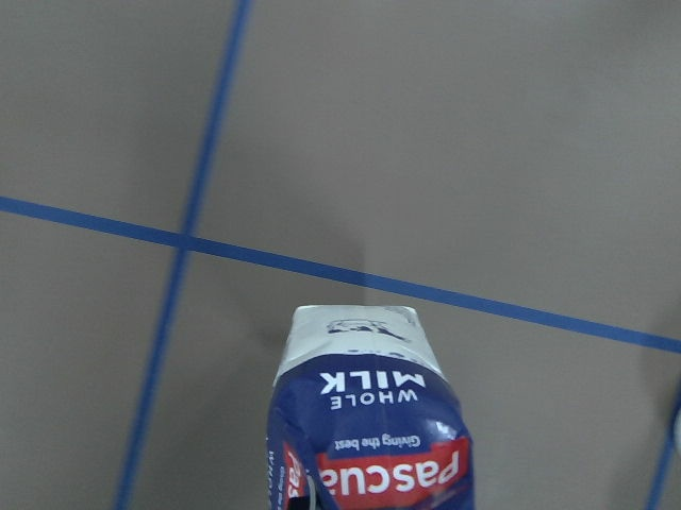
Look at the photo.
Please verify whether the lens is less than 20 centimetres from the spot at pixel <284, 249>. no
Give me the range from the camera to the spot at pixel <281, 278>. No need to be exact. roughly 37 centimetres
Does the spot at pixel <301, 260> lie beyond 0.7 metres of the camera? no
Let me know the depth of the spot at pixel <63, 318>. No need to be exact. roughly 36 centimetres
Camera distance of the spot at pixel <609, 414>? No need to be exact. roughly 38 centimetres
